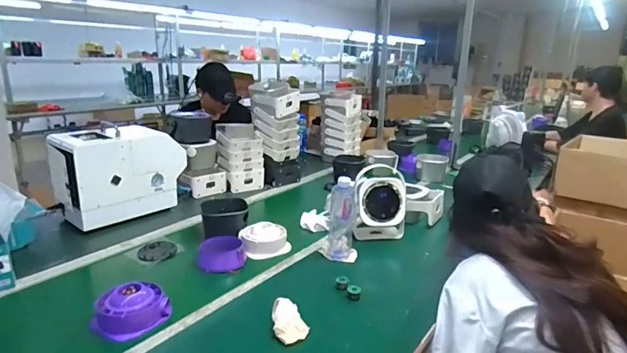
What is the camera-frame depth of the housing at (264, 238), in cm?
120.1
